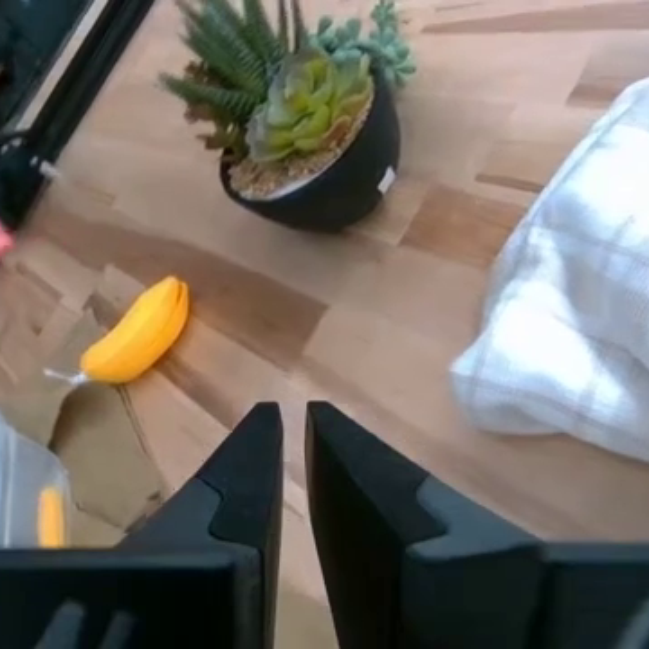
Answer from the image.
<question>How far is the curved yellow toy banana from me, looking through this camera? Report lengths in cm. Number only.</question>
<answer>37.6</answer>
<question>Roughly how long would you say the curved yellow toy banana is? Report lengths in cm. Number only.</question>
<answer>8.6</answer>
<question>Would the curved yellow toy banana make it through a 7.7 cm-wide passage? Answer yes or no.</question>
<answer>yes</answer>
